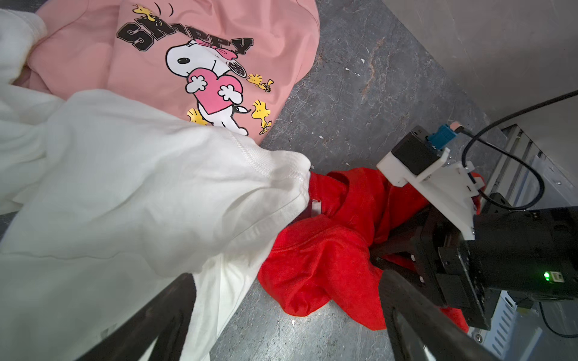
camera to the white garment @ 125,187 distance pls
0.14 meters
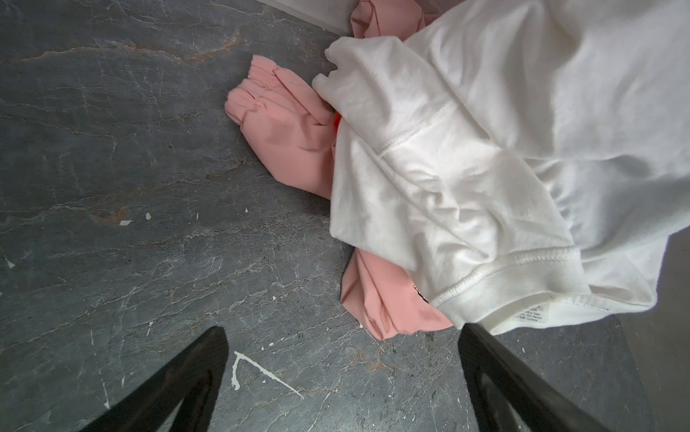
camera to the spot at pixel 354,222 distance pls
0.20 meters
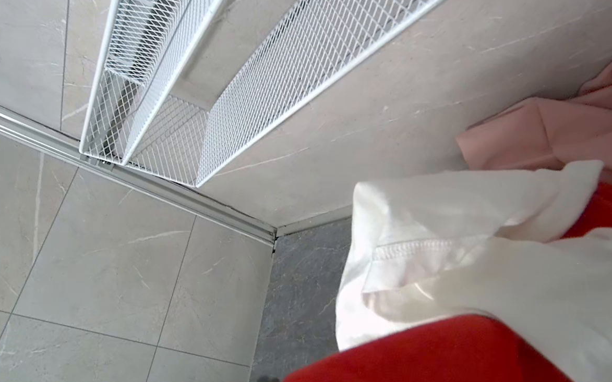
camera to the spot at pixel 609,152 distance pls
0.30 meters
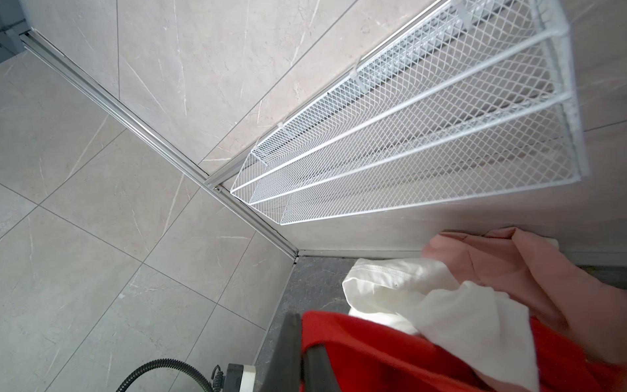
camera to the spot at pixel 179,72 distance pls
0.41 meters
